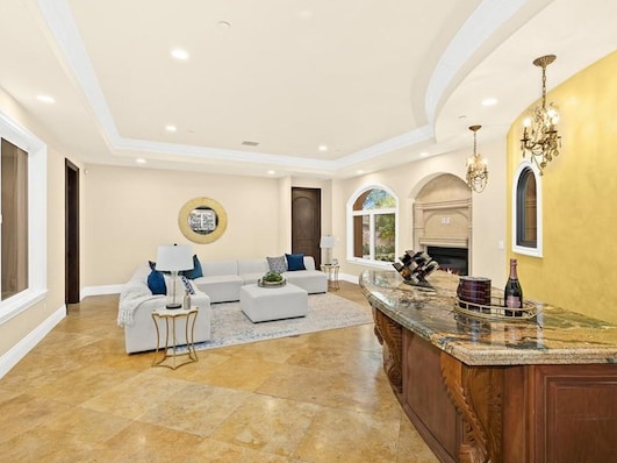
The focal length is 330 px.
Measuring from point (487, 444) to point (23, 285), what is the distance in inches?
193

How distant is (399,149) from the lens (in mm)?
5683

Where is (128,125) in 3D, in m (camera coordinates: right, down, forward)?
(-2.70, -1.59, 5.01)

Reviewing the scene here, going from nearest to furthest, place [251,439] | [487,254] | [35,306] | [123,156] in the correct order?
[251,439]
[35,306]
[487,254]
[123,156]

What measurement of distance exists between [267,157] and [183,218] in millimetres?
2388

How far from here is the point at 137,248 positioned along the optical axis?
7116 mm

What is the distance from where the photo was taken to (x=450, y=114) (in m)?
3.69

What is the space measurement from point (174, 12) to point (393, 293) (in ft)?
8.59

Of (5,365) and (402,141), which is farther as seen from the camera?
(402,141)

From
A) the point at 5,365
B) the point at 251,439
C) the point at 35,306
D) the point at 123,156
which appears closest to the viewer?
the point at 251,439

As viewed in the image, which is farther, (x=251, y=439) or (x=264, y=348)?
(x=264, y=348)

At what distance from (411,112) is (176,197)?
5365 millimetres

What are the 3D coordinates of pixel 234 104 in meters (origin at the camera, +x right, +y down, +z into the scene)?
(-0.93, -1.60, 4.17)

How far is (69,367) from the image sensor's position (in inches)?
132

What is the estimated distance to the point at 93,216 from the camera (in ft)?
22.2

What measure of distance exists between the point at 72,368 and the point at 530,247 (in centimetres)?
516

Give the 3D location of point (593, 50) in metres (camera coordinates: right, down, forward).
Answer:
(2.14, -1.36, 2.43)

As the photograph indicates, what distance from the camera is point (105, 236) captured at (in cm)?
686

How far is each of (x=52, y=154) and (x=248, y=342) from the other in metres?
3.77

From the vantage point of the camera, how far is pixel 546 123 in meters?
2.64

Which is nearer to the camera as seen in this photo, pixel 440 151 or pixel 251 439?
pixel 251 439

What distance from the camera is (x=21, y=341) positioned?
3.58 m

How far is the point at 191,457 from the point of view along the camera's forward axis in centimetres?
203
